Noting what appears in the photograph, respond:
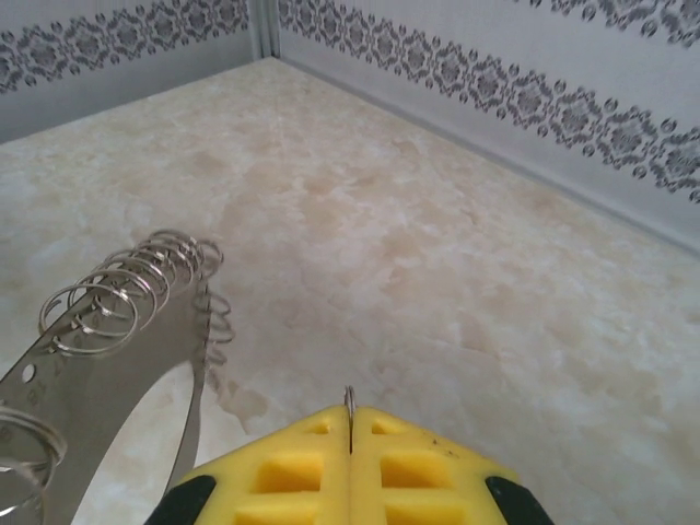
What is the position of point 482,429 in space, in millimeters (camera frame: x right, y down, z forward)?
(97, 119, 314)

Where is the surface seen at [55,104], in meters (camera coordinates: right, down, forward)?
(-0.436, -0.240, 0.628)

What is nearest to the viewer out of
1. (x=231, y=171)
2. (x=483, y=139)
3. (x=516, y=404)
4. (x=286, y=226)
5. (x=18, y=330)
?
(x=516, y=404)

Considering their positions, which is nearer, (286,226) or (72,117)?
(286,226)

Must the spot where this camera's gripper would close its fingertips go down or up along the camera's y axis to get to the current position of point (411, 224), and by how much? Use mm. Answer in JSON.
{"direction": "up", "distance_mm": 81}

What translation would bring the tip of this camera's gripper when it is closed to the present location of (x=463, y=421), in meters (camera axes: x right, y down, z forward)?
(0.083, 0.079, 0.225)

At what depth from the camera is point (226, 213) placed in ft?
1.553

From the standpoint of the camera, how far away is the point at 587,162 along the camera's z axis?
514 millimetres

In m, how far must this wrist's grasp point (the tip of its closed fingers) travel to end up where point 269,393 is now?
0.252

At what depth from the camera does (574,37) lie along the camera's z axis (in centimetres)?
46.1

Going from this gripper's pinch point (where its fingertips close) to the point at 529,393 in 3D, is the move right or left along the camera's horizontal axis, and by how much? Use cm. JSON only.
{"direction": "right", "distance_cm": 14.0}

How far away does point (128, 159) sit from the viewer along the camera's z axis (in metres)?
0.542

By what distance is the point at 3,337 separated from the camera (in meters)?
0.355

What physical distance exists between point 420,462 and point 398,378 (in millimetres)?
277

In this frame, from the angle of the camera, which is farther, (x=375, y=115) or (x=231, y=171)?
(x=375, y=115)

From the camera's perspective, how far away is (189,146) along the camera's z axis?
22.29 inches

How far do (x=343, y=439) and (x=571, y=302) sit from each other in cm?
38.5

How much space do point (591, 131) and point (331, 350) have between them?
39.6cm

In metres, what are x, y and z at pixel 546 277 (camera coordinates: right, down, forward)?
(0.192, 0.010, 0.420)

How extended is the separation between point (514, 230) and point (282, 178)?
274 mm

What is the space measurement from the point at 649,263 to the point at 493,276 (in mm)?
169

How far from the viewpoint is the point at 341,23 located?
0.680 metres

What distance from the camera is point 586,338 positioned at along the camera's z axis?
0.373 meters

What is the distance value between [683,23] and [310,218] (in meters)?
0.399

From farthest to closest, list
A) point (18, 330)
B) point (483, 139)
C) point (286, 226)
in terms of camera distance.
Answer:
point (483, 139) → point (286, 226) → point (18, 330)

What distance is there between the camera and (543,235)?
46.2 centimetres

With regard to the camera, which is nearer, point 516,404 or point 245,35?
point 516,404
